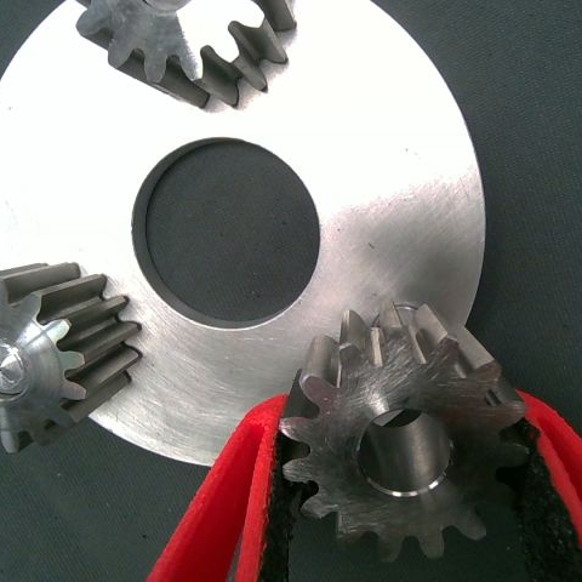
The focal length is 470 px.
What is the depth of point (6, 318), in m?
0.10
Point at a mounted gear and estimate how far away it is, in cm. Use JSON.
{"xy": [169, 43], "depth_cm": 8.8}
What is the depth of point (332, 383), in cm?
7.3
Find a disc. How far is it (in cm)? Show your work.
Location: (359, 112)
Edge pixels: (81, 264), (434, 68)
Size in the image = sqrt((434 - 81)^2 + (264 - 68)^2) = 404 px
True size ≈ 10.5 cm
Depth = focal length * true size / size in the image = 470 * 10.5 / 404 = 12.2 cm
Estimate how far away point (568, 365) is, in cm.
13.5
